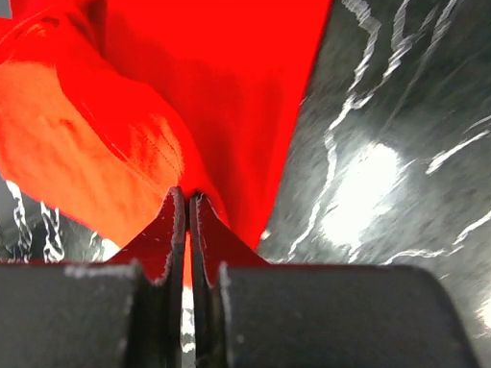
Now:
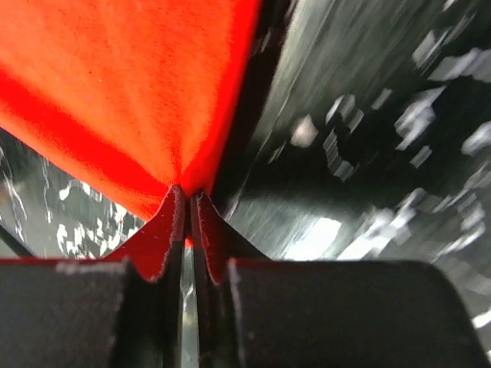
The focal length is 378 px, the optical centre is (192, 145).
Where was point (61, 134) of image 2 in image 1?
hidden
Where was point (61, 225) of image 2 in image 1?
hidden
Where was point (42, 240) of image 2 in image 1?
hidden
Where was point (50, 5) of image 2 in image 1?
hidden
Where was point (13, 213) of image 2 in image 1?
hidden
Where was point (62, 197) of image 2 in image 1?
hidden
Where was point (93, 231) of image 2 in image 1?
hidden
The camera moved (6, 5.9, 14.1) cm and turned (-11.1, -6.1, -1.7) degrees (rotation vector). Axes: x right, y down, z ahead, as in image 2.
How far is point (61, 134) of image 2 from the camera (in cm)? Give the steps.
In image 1: hidden, so can't triangulate
Depth ≈ 18.2 cm
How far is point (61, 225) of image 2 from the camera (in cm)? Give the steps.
In image 1: hidden, so can't triangulate
Depth ≈ 26.6 cm
